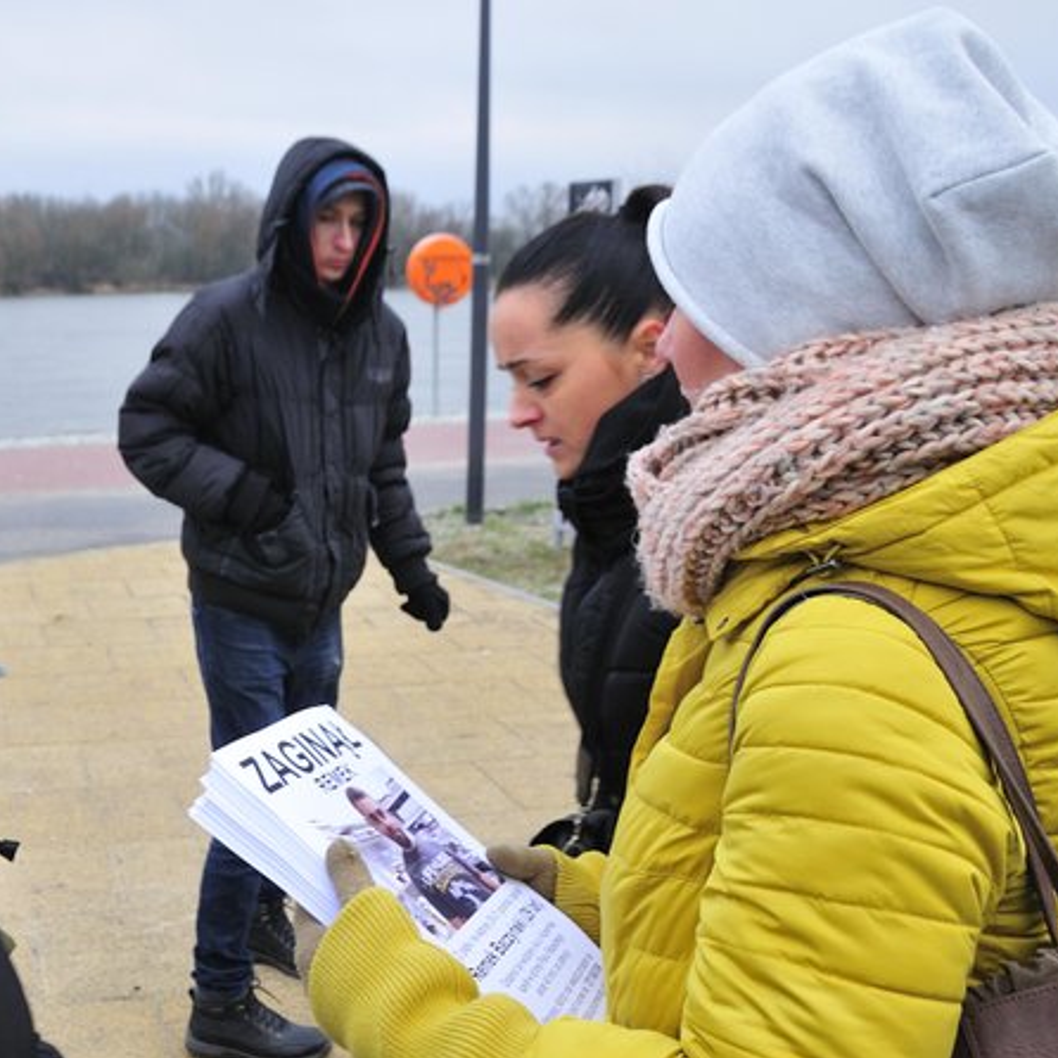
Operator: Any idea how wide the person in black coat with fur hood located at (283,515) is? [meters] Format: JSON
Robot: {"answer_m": 0.51}
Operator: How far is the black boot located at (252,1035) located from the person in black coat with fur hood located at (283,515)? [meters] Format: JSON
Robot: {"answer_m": 0.86}
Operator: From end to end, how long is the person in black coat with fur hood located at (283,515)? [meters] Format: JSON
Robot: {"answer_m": 1.53}
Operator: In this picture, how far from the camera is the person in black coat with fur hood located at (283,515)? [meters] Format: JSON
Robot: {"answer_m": 3.49}
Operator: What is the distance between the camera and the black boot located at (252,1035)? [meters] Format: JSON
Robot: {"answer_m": 3.52}
